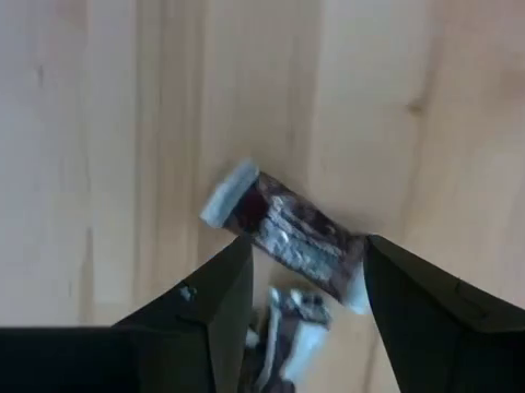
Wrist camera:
### I need the approach-axis distance from the fingertips to the dark brown-silver candy at [288, 227].
Close to 3.0 cm.

### How far to the left or right of where the gripper is pointing is the dark brown-silver candy at [288, 227]?
For the dark brown-silver candy at [288, 227]: 0.9 cm left.

